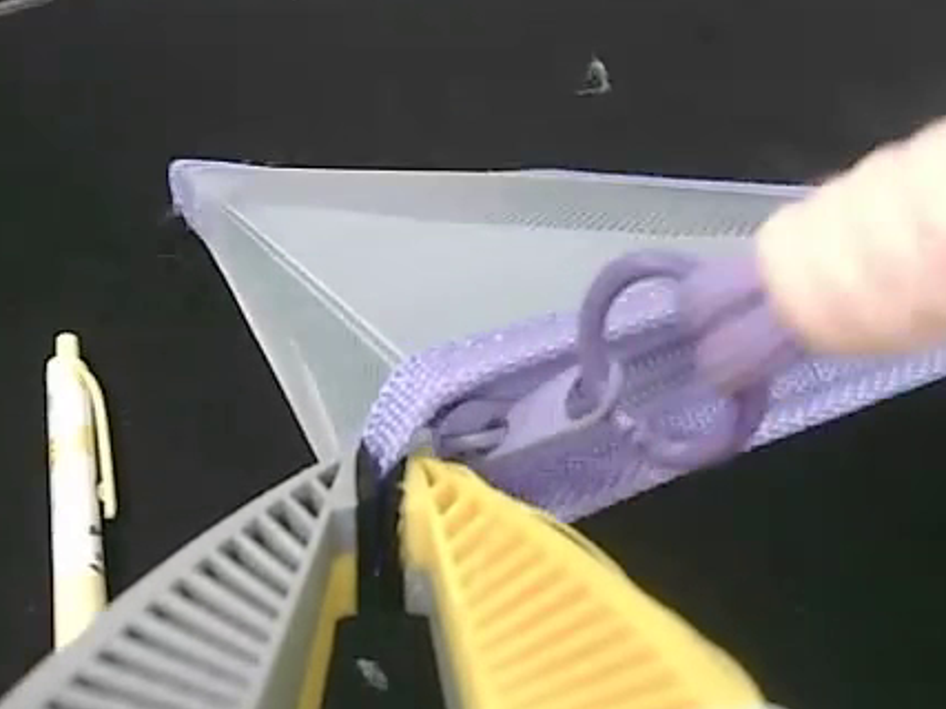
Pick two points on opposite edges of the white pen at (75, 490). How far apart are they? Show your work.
Real span ≈ 1.5 cm
Endpoints: (51, 491), (113, 489)
Apparent span = √((113 - 51)² + (491 - 489)²) = 62 px
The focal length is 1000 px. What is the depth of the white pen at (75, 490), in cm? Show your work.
Depth = focal length × real span / apparent span = 1000 × 1.5 / 62 = 24.2 cm
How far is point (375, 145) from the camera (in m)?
0.351
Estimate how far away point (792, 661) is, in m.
0.239
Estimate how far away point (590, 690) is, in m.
0.086
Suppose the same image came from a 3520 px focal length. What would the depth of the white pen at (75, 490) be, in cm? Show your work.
Depth = focal length × real span / apparent span = 3520 × 1.5 / 62 = 85.2 cm
